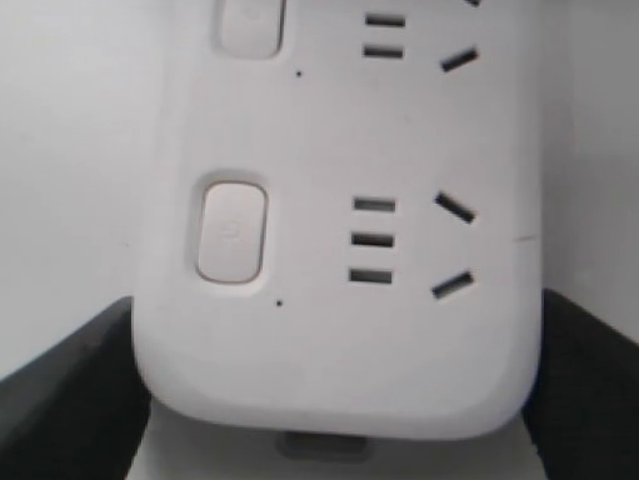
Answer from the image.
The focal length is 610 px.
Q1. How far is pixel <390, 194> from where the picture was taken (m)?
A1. 0.103

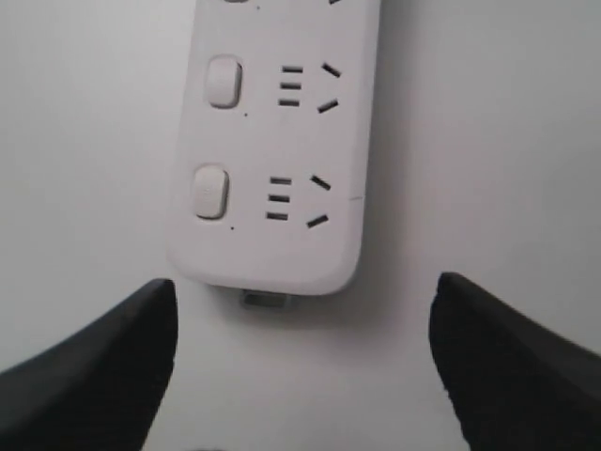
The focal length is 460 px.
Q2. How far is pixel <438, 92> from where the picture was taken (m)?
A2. 0.198

